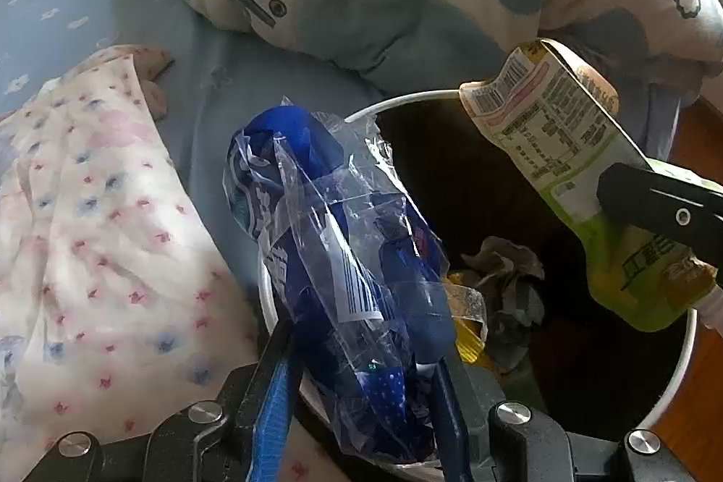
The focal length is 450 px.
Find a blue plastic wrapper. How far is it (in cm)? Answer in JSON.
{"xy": [356, 262], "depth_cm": 10.4}
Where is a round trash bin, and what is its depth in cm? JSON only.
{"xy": [605, 376], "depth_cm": 20.1}
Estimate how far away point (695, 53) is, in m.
0.36
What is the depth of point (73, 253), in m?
0.20
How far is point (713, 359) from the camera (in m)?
0.73
